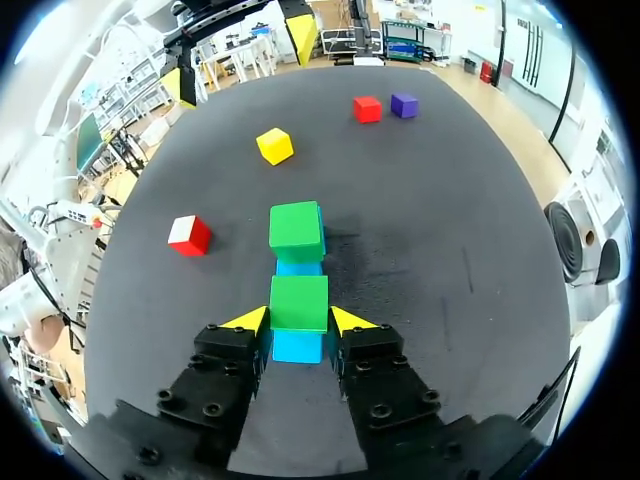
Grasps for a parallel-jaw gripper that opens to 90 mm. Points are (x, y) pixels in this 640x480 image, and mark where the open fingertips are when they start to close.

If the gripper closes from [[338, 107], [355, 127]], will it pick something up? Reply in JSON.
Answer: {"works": false, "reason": "misses"}

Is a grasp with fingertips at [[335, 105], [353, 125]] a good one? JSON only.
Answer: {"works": false, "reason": "misses"}

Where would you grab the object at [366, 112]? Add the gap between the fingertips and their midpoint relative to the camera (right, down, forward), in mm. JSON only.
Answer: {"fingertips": [[346, 112], [387, 115]], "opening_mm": 62, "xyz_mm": [89, -174, 264]}

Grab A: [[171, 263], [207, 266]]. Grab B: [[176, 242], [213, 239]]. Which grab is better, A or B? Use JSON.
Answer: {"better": "B", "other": "slips"}

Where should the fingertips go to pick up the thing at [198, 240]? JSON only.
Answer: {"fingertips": [[185, 270], [201, 214]]}

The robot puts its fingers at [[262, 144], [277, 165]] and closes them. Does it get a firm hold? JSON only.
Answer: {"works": true}

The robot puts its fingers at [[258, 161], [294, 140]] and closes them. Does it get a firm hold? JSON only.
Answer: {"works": true}

